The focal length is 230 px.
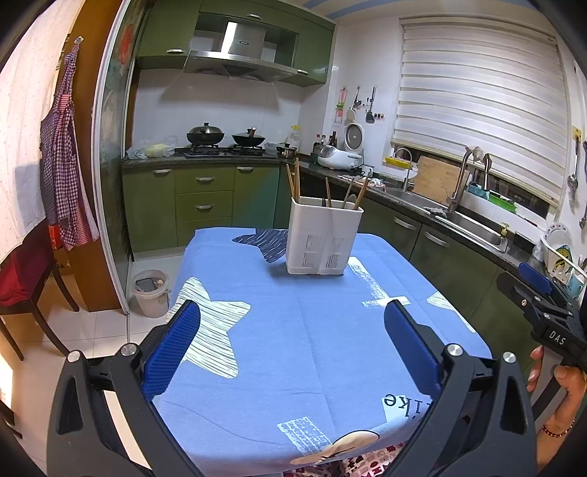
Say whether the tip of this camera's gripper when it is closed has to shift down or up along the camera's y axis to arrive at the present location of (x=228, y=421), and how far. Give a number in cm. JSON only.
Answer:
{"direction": "down", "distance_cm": 17.4}

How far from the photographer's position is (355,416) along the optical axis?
21.1cm

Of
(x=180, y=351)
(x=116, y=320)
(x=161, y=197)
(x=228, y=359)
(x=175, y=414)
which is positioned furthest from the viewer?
(x=161, y=197)

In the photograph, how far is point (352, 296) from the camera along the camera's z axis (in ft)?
1.457

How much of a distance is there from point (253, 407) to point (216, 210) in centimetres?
167.9

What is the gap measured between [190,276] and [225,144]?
1.932m

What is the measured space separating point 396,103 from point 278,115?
1.245 m

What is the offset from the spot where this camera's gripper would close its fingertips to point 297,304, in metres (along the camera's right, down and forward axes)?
(0.011, 0.083, 0.274)

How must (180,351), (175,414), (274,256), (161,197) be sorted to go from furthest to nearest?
(161,197)
(274,256)
(175,414)
(180,351)

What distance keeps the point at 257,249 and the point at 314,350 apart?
0.320 m

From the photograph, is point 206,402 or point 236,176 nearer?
point 206,402

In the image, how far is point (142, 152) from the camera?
1.386m

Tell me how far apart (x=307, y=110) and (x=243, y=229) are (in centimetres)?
203.9

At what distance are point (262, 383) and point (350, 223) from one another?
336mm

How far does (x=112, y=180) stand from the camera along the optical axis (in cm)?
104.4

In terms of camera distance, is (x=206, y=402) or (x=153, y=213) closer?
(x=206, y=402)

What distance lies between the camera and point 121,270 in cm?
114.0

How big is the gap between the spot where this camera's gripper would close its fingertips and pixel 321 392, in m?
0.204

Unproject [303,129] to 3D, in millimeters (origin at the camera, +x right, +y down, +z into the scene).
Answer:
(124, -1188, 2224)

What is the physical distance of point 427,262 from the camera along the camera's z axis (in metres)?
0.880

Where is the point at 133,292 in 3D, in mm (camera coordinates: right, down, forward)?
(-892, 292, 1018)

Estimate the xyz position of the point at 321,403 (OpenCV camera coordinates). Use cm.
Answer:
(3.7, 20.6, 22.9)

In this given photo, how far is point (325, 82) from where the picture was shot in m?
1.824

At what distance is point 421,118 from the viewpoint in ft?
4.278

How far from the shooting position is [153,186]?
1.373 m

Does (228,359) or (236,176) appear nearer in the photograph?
(228,359)

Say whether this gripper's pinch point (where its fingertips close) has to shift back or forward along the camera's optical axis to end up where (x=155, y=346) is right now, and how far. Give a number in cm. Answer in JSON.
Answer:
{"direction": "back", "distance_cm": 6.3}
